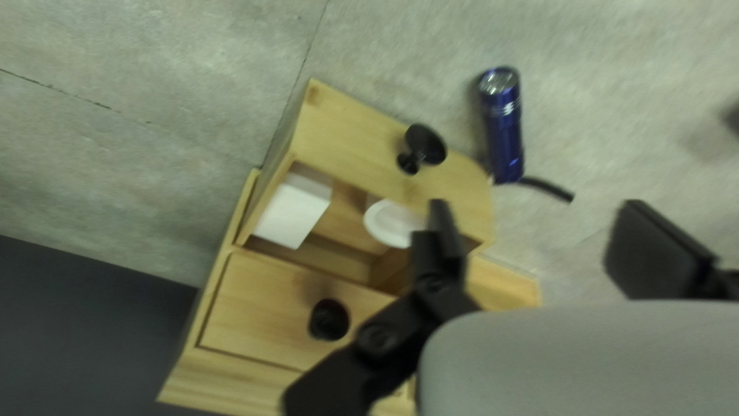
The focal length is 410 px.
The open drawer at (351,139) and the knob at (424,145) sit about 4.7 cm from each other.
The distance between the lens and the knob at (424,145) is 25.6 cm.
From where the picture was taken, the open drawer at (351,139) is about 26.1 cm away.
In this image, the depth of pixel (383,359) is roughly 10.0 cm.
